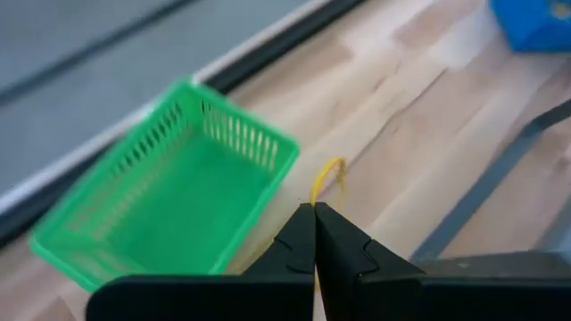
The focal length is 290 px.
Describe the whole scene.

A green plastic basket with slotted sides sits empty on a light wood-grain surface, with a thin yellow curved object near it. A bright blue object is partly visible in the top right corner, and a grey area with a dark edge lies at the upper left. The black gripper is at the bottom of the view, and the picture is rather blurry.

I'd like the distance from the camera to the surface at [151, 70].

123.3 centimetres

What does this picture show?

A blurry view over a black gripper of a wood-grain surface with an empty green basket, a thin yellow curved object and part of a blue object on it.

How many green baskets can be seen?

One green basket.

